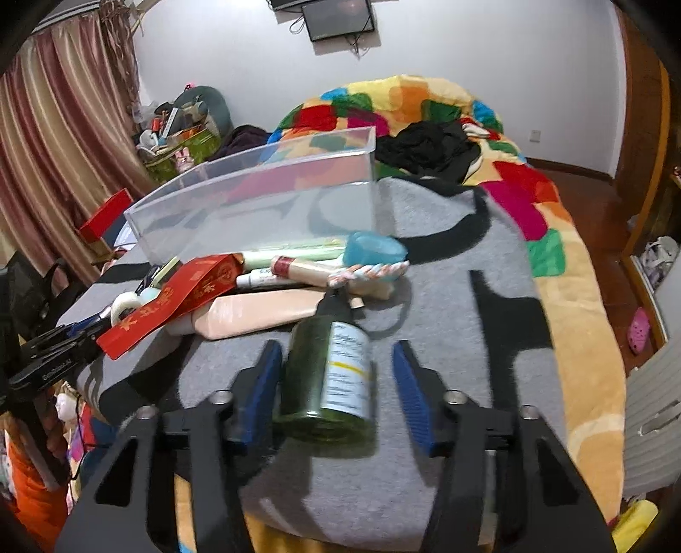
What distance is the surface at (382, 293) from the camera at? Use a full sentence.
The camera's distance to the surface at (382, 293) comes out to 165mm.
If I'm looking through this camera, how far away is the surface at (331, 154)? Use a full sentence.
Looking through the camera, the surface at (331, 154) is about 165mm away.
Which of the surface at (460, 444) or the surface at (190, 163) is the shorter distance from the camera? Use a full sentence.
Between the surface at (460, 444) and the surface at (190, 163), the one closer to the camera is the surface at (460, 444).
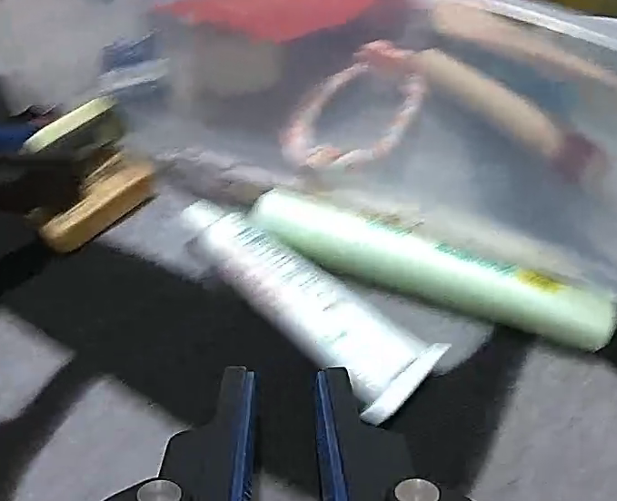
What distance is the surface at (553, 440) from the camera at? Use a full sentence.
The camera's distance to the surface at (553, 440) comes out to 128mm.
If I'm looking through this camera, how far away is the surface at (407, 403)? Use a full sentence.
Looking through the camera, the surface at (407, 403) is about 137mm away.
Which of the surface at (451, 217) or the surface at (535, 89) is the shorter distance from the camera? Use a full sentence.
Between the surface at (451, 217) and the surface at (535, 89), the one closer to the camera is the surface at (535, 89).
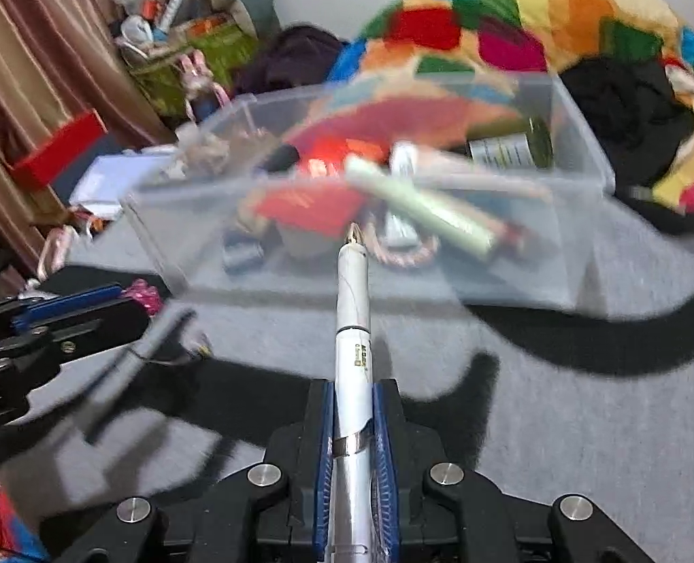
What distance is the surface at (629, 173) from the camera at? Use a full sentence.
The camera's distance to the surface at (629, 173) comes out to 448mm.
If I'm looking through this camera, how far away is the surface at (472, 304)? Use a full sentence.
Looking through the camera, the surface at (472, 304) is about 205mm away.
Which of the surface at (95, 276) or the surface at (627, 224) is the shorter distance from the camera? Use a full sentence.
Between the surface at (95, 276) and the surface at (627, 224), the one closer to the camera is the surface at (627, 224).
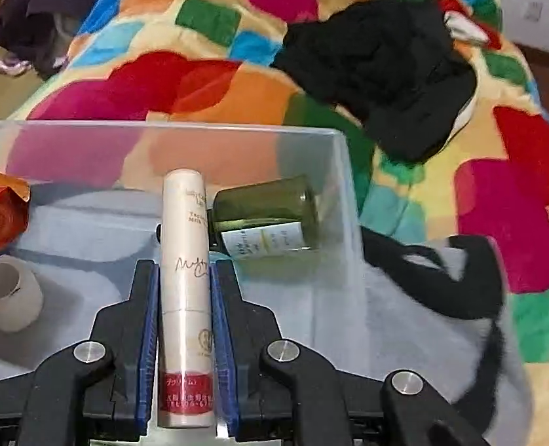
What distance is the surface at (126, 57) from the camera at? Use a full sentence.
The camera's distance to the surface at (126, 57) comes out to 508mm.
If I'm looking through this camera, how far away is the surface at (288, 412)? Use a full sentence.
Looking through the camera, the surface at (288, 412) is about 72mm away.
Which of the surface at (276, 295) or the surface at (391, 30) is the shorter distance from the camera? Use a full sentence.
Between the surface at (276, 295) and the surface at (391, 30), the one closer to the camera is the surface at (276, 295).
